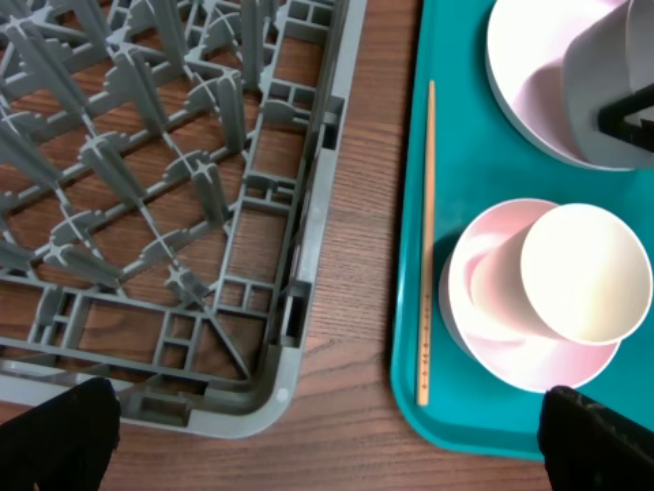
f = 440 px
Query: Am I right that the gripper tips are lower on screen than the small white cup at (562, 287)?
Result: Yes
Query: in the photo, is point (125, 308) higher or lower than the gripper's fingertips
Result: Higher
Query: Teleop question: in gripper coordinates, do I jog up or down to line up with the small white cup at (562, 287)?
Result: Down
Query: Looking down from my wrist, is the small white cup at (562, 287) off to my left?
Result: No
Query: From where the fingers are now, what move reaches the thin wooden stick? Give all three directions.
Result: Right 0.076 m, up 0.017 m, forward 0.276 m
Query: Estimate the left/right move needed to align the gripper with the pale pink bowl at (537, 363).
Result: Right 0.129 m
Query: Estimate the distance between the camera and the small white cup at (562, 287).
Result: 0.239 m
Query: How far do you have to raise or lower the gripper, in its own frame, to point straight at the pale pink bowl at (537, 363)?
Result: Down 0.114 m
